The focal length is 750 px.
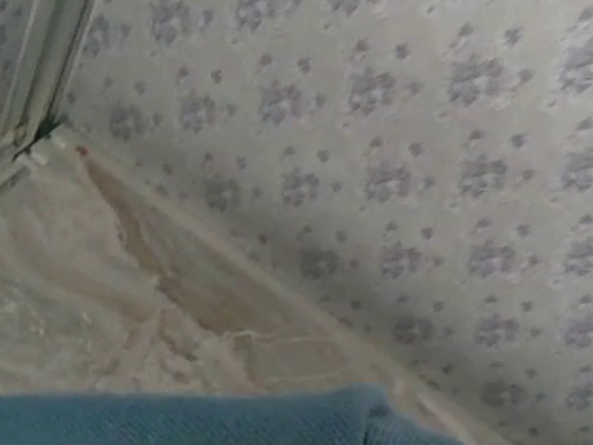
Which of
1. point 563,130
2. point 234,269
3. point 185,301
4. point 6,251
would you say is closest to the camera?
point 563,130

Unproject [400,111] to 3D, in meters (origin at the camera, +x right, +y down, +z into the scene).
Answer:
(0.085, -0.091, 0.608)

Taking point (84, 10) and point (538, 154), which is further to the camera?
point (84, 10)

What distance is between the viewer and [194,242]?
0.733 m

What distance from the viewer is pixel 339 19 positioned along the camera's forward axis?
583 mm

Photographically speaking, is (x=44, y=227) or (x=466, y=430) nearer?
(x=44, y=227)

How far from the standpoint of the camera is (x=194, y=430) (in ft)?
0.300

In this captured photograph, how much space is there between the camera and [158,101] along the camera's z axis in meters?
0.704

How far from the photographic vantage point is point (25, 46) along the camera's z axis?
2.224 feet

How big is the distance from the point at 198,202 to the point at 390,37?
27.7cm

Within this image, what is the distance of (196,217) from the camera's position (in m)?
0.753

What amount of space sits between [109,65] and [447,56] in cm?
31.9

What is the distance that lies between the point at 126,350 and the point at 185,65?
250 millimetres

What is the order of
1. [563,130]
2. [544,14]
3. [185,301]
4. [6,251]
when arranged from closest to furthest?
[544,14] → [563,130] → [6,251] → [185,301]

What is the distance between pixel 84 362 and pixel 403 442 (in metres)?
0.568

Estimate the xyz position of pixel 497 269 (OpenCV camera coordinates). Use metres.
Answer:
(0.181, 0.042, 0.659)

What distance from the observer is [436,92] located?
58.4cm

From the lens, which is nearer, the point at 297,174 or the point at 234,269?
the point at 297,174

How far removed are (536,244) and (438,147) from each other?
12.1 cm

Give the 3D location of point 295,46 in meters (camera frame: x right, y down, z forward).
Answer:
(0.000, -0.143, 0.613)

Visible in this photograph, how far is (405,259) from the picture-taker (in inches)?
27.37

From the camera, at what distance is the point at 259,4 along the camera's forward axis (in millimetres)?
604

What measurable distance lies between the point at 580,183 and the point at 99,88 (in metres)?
0.446
